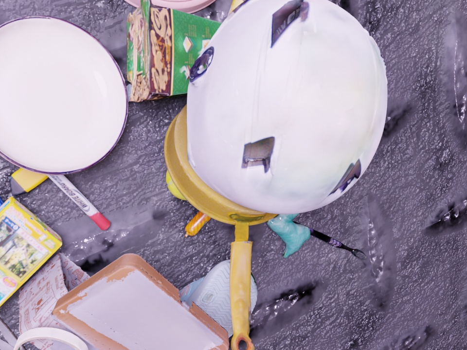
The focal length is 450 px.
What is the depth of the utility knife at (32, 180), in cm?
59.7
